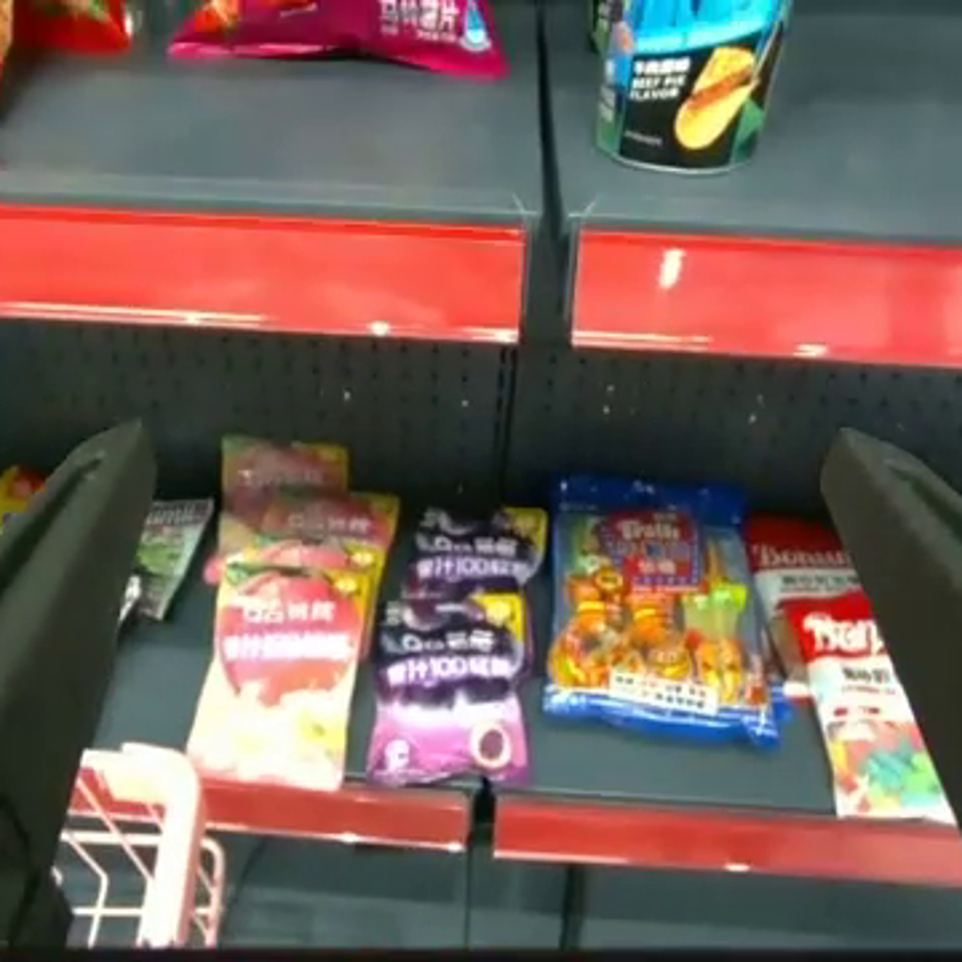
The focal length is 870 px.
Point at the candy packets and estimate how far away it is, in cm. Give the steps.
Pixel: (458, 642)
Edges: (378, 638), (528, 652)
Size in the image = √((528 − 378)² + (652 − 638)²) = 151 px
Real size ≈ 11.3 cm
Distance = focal length × real size / size in the image = 870 × 11.3 / 151 = 65.1 cm
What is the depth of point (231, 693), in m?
0.619
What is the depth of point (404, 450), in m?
0.760
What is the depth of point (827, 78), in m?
0.410
